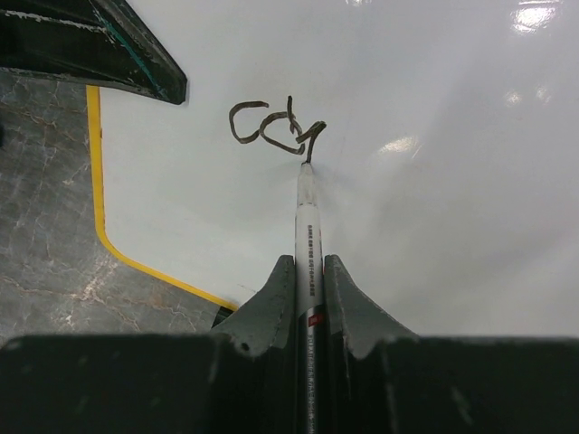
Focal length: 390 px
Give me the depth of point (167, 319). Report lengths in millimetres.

Roughly 291 mm

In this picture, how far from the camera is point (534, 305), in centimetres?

Roughly 19.1 cm

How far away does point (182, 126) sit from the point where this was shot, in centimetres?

Roughly 18.6 cm

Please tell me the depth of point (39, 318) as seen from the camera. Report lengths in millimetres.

Roughly 288 mm

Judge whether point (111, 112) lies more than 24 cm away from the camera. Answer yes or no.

No

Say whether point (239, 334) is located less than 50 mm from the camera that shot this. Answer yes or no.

No

